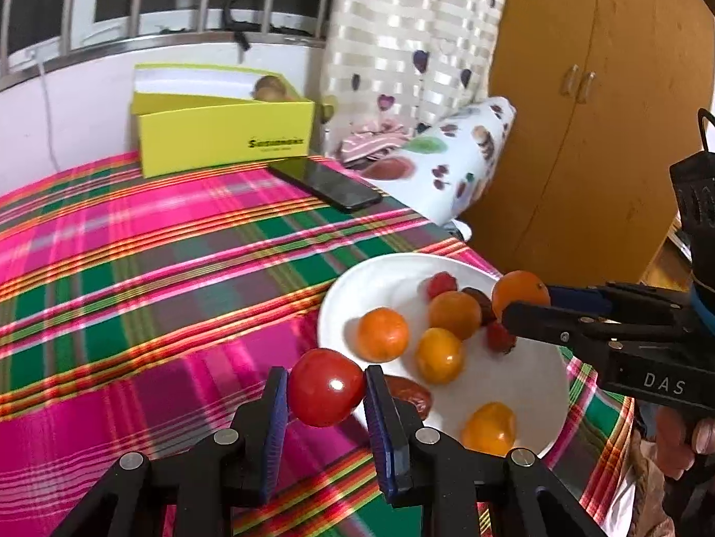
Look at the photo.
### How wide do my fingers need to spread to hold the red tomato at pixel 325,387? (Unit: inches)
Roughly 1.1 inches.

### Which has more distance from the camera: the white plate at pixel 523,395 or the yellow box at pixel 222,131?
The yellow box is farther.

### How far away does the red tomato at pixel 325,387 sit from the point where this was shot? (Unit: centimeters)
Roughly 10.7 centimeters.

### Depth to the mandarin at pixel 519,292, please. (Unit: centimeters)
14.9 centimeters.

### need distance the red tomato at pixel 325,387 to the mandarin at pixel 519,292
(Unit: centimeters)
Roughly 11.7 centimeters.

